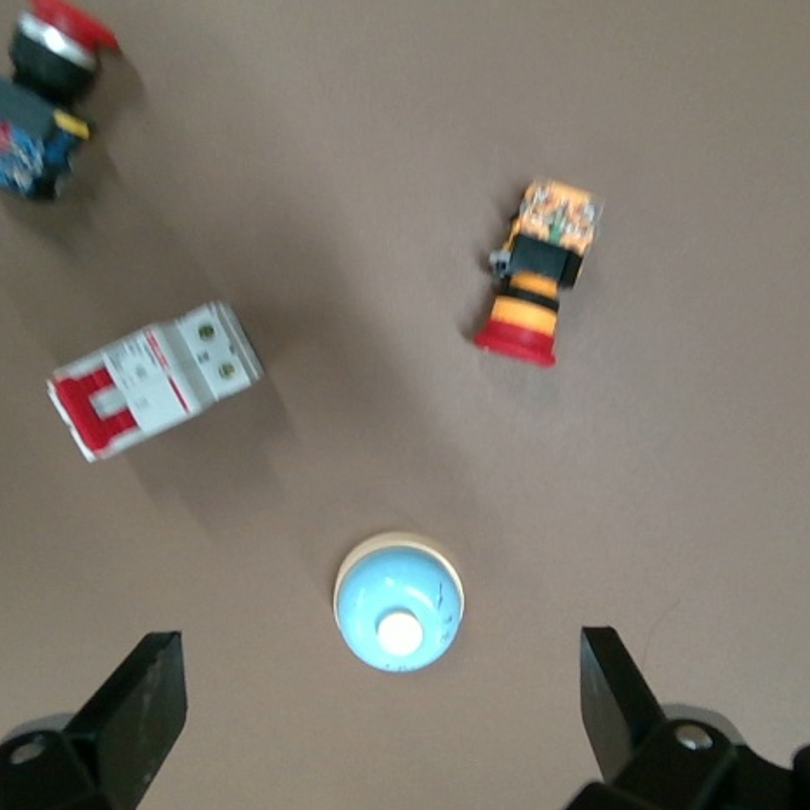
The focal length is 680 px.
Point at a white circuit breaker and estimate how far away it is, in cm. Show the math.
Pixel: (153, 379)
Endpoints: (133, 334), (176, 422)
Size in pixels = √((176 − 133)² + (422 − 334)²) = 98 px
True size ≈ 3.6 cm
Depth = focal length × true size ÷ size in pixels = 680 × 3.6 ÷ 98 = 25.0 cm
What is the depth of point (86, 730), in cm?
11.3
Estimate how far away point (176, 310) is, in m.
0.311
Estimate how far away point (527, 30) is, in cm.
30.0
